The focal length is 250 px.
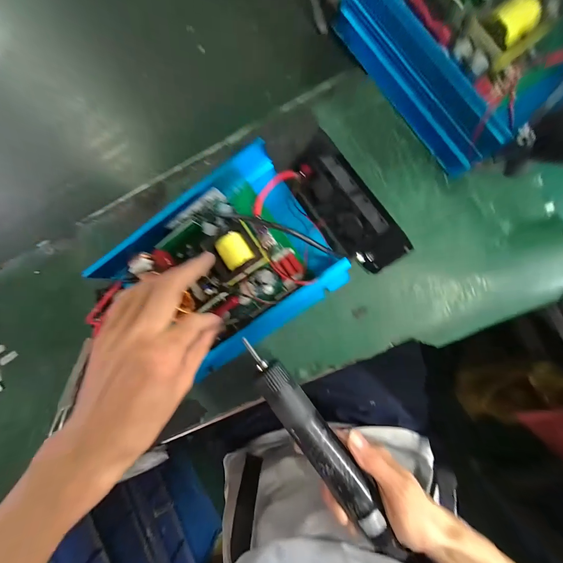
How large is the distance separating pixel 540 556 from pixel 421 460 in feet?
2.306

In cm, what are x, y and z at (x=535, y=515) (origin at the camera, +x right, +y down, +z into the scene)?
(68.4, 62.8, 67.5)

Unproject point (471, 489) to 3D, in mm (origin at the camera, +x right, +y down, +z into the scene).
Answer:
(597, 653, 789)

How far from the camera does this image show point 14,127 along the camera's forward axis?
832 millimetres

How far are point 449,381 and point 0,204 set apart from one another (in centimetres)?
173.5

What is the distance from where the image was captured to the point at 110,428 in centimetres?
16.4

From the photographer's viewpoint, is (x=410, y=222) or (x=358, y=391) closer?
(x=410, y=222)

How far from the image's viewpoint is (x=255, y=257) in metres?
0.233

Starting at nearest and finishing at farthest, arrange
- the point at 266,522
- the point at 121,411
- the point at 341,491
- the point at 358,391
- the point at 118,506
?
the point at 121,411 → the point at 341,491 → the point at 266,522 → the point at 358,391 → the point at 118,506

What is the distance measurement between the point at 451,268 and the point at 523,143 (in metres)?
0.113

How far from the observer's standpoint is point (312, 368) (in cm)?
27.4

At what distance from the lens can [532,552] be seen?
0.656 metres

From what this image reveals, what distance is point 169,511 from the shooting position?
76.0cm

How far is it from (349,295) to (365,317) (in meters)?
0.029

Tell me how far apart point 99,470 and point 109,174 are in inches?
45.41

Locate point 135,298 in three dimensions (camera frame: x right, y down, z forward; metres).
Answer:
(-0.112, 0.013, 0.192)

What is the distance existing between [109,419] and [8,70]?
113.9 cm

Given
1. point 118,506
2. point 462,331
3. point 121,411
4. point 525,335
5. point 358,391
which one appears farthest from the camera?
point 525,335

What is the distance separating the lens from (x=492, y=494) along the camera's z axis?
75.3 centimetres

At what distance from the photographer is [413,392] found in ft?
1.482

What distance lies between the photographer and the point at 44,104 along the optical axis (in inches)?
32.64

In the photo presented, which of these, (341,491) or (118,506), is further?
(118,506)

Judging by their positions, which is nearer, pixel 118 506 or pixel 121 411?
pixel 121 411
